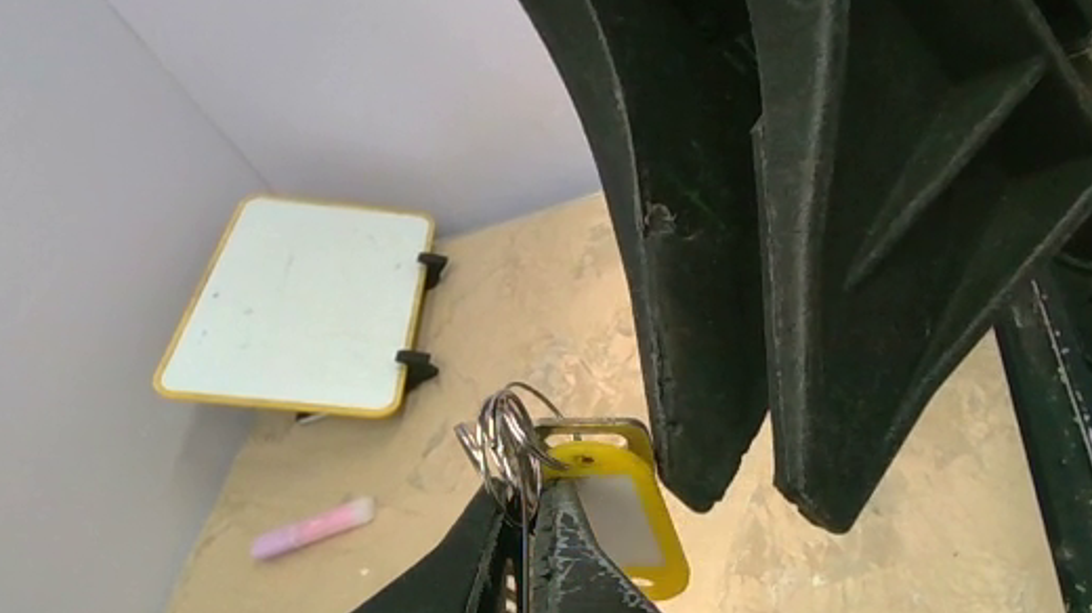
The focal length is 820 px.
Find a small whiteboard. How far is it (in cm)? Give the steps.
Position in the image: (301, 315)
Edges: (197, 292), (415, 323)
Apparent size = √((415 - 197)² + (323 - 292)²) = 220 px
Physical size ≈ 20.9 cm
Distance = focal length × physical size / apparent size = 820 × 20.9 / 220 = 77.9 cm
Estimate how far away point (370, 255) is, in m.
0.853
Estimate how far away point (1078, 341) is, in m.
0.498
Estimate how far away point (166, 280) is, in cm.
81.5
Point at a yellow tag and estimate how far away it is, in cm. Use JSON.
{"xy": [614, 477], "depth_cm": 14.7}
